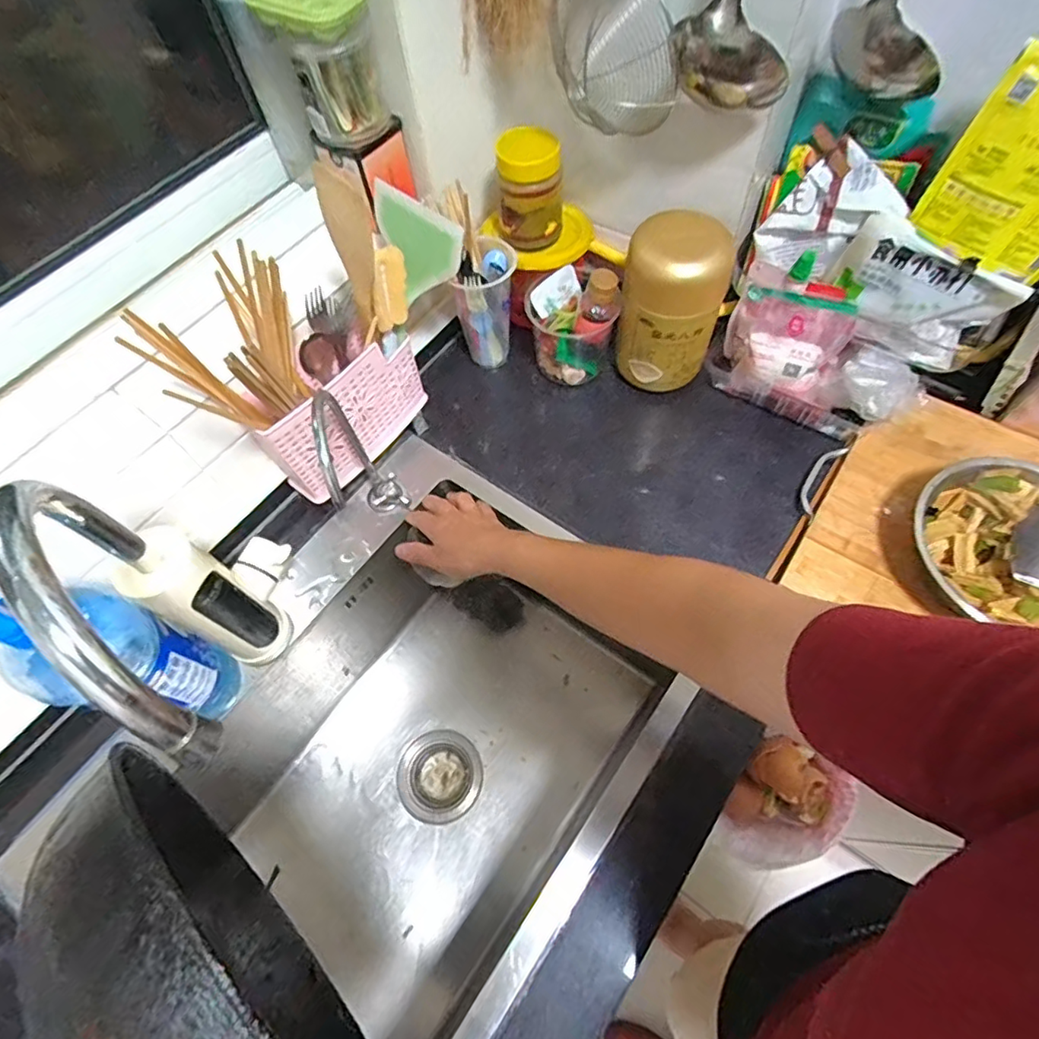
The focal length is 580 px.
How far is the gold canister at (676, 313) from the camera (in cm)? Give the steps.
Opposite edges: (689, 209), (651, 393)
Real size ≈ 21.4 cm
Size in the image = √((689 − 651)² + (393 − 209)²) = 188 px
Distance = focal length × real size ÷ size in the image = 580 × 21.4 ÷ 188 = 66.0 cm
